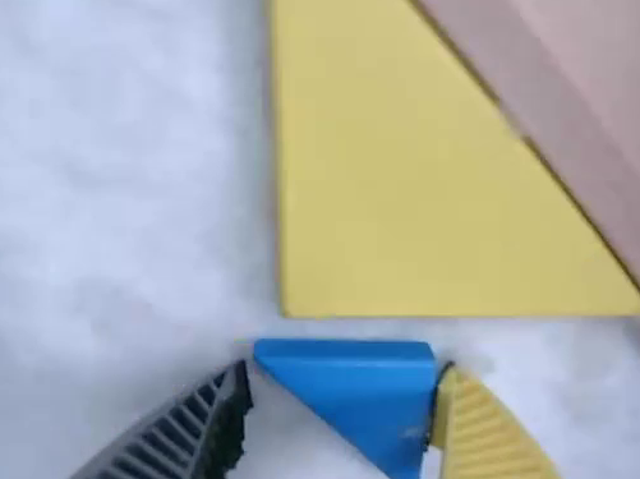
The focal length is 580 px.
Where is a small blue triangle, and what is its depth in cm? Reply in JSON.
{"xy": [358, 404], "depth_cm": 11.1}
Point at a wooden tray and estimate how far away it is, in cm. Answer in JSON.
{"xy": [581, 79], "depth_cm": 8.7}
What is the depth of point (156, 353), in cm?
11.4
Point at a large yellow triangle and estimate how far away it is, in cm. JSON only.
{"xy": [403, 193], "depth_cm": 9.2}
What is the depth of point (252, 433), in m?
0.12
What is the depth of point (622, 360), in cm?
11.7
